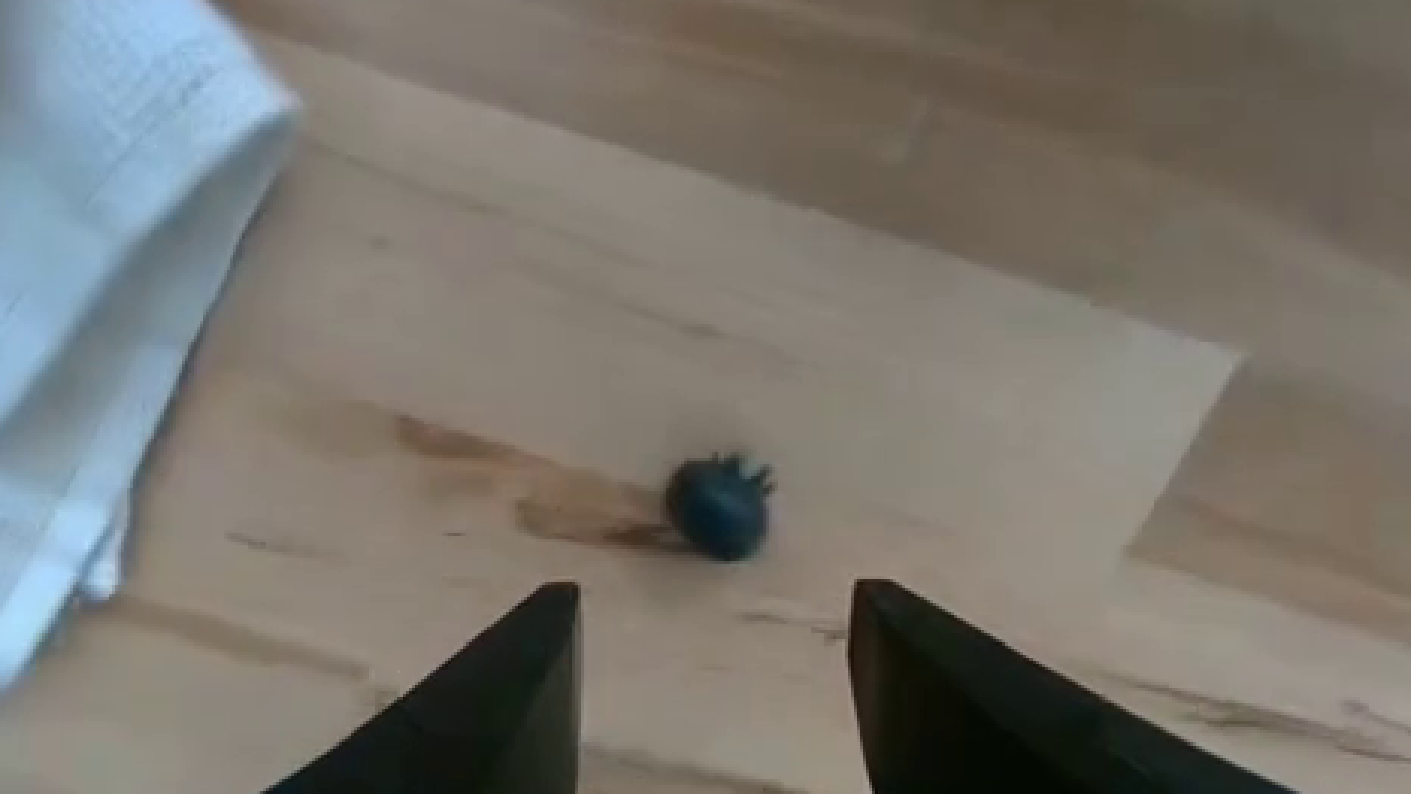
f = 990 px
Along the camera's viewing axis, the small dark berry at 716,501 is 130 millimetres out.
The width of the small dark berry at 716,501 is 14 millimetres.
